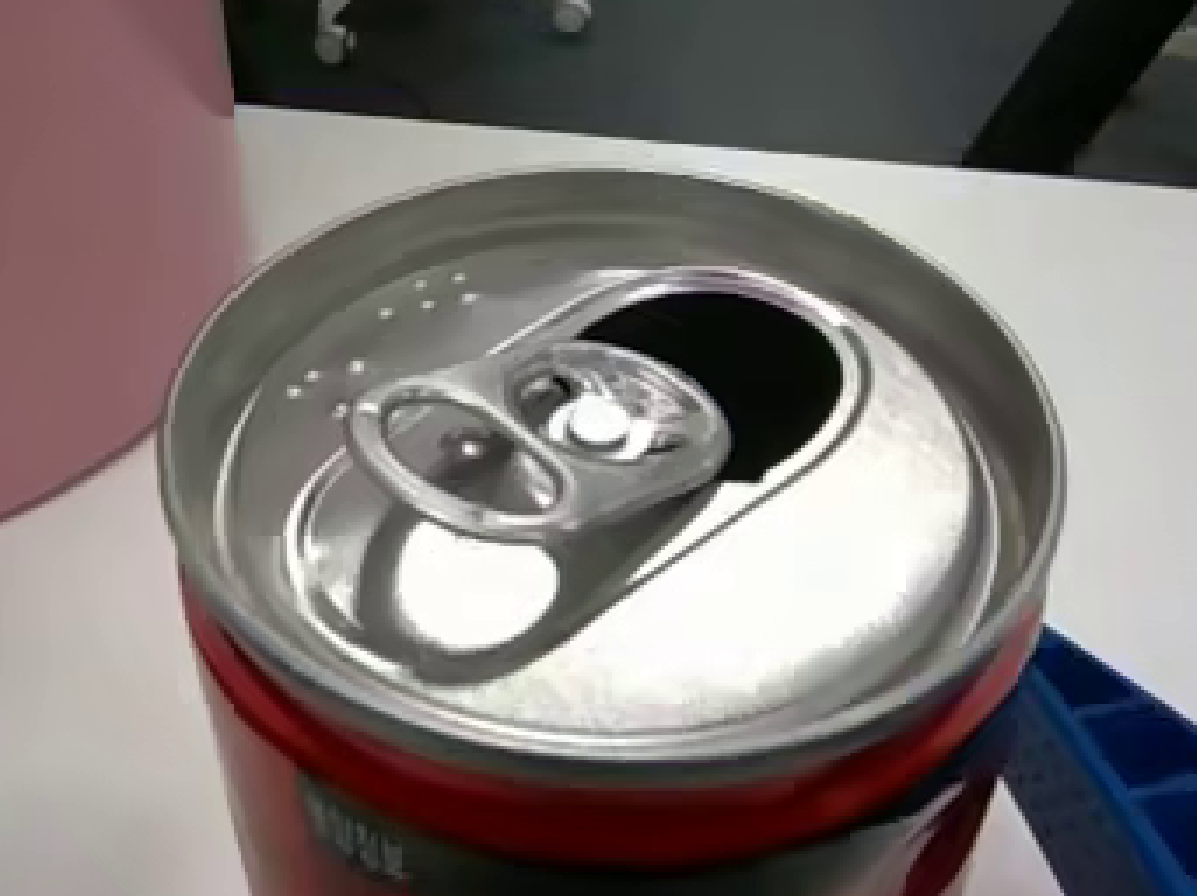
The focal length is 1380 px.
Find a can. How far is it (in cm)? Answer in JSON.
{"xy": [614, 701], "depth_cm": 6.6}
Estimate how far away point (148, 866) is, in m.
0.17
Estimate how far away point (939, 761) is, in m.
0.07
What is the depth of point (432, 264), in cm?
9.7
